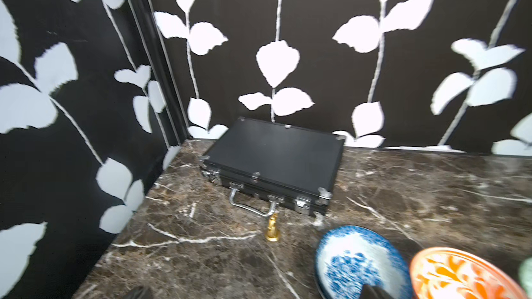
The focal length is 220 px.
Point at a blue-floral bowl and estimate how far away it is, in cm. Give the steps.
Location: (358, 270)
Edges: (318, 288), (402, 257)
Size in the image = √((402 − 318)² + (288 − 257)²) = 90 px
True size ≈ 11.9 cm
Depth = focal length × true size / size in the image = 220 × 11.9 / 90 = 29.1 cm
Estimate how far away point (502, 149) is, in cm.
53.9
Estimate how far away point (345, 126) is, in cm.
58.7
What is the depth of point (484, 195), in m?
0.437
